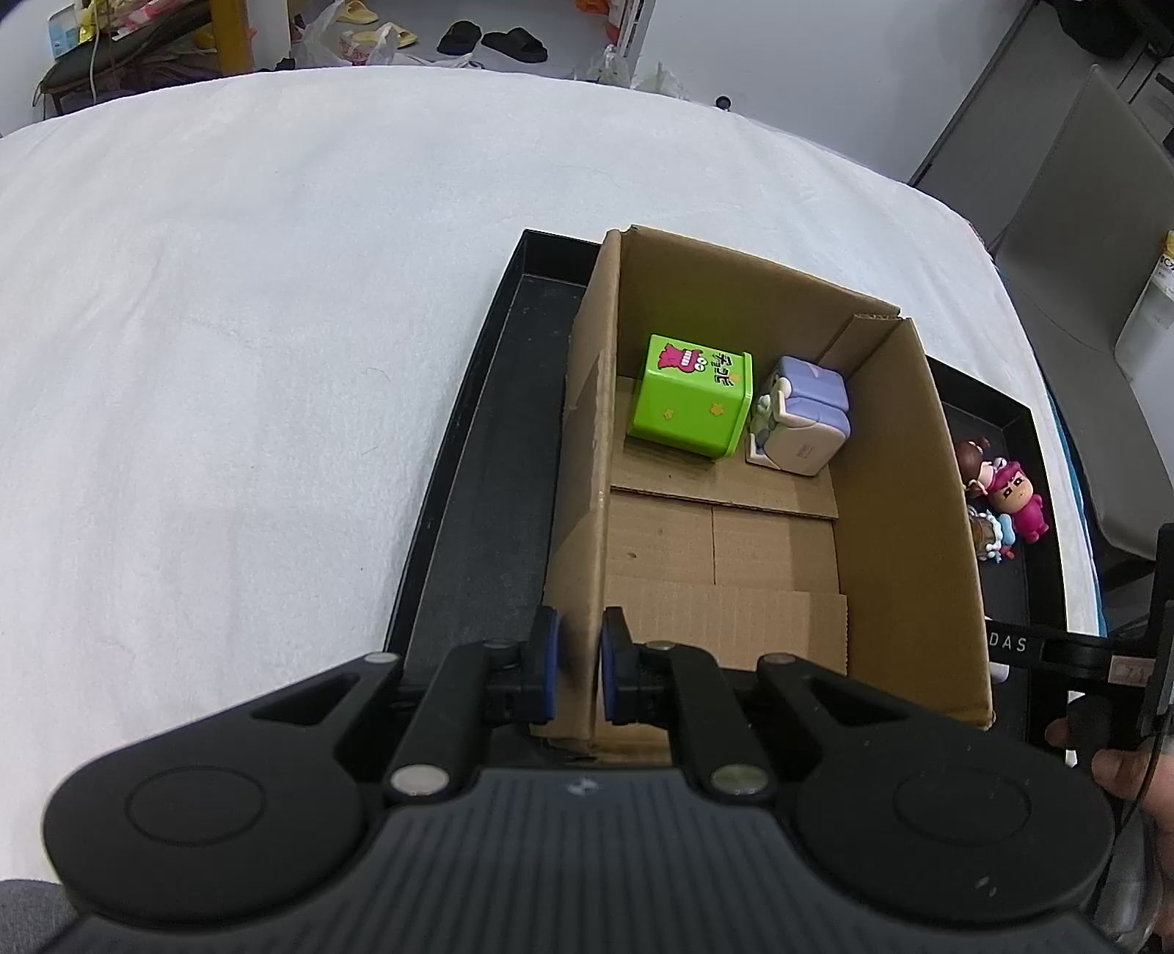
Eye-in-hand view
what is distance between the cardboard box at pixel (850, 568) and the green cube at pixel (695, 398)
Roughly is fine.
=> roughly 0.12 m
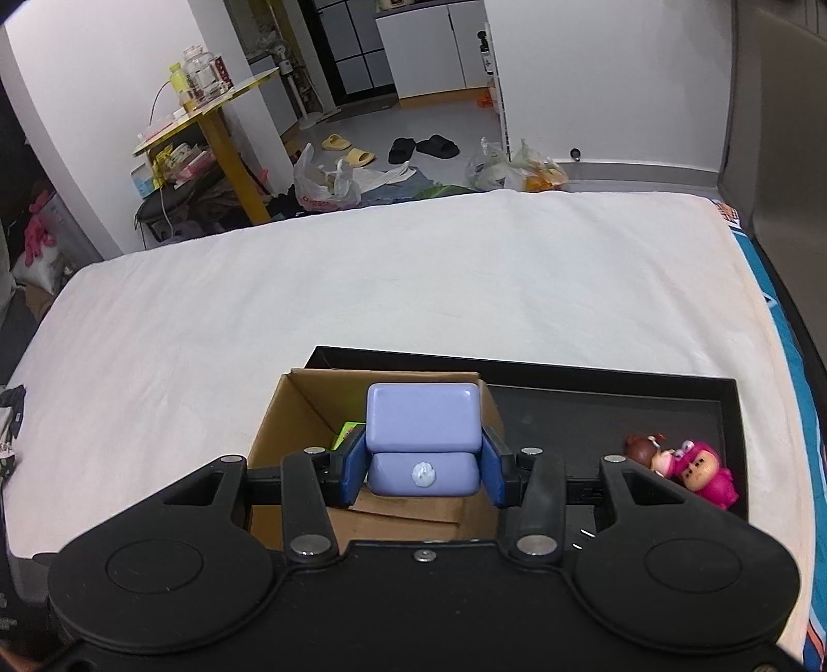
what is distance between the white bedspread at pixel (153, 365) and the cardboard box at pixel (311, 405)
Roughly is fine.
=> roughly 0.39 m
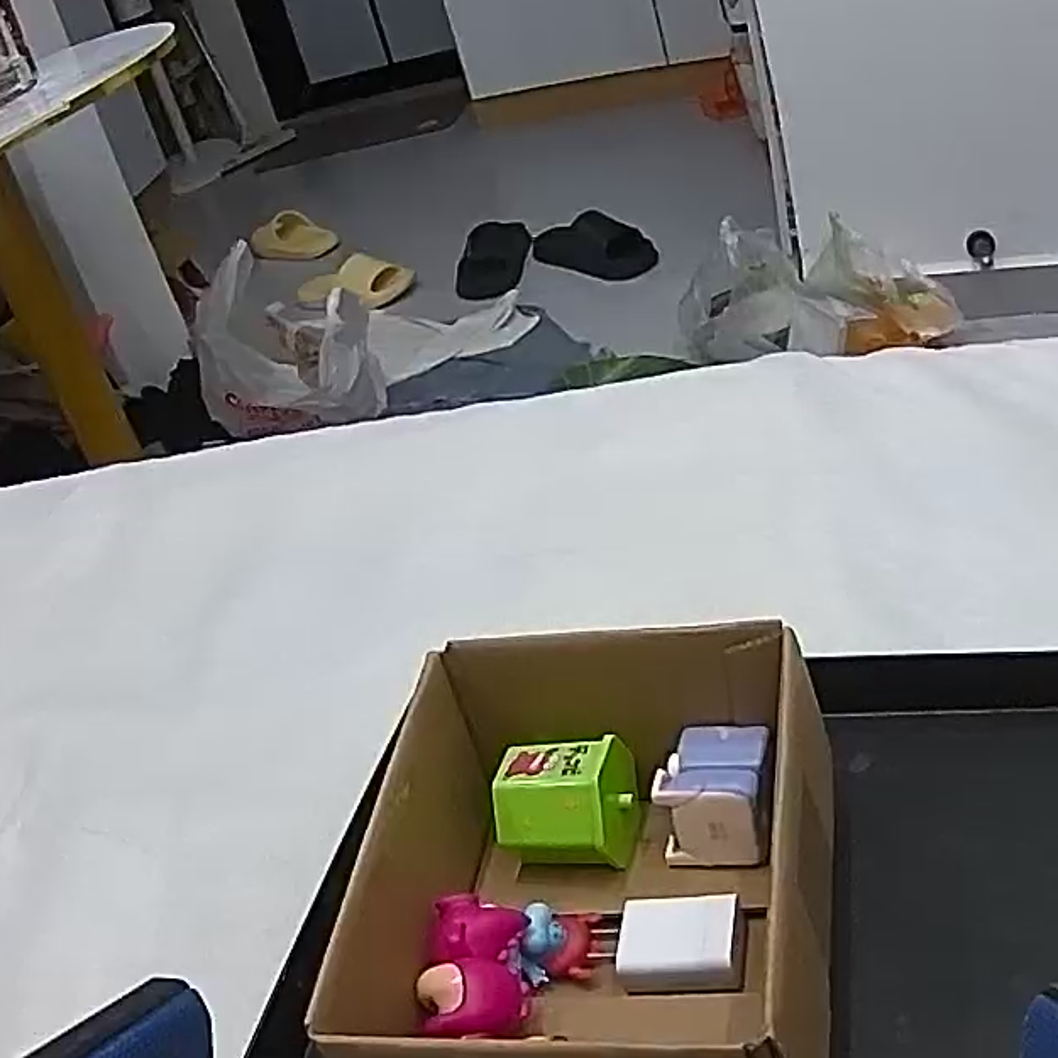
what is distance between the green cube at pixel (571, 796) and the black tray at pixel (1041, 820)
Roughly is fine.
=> roughly 0.20 m
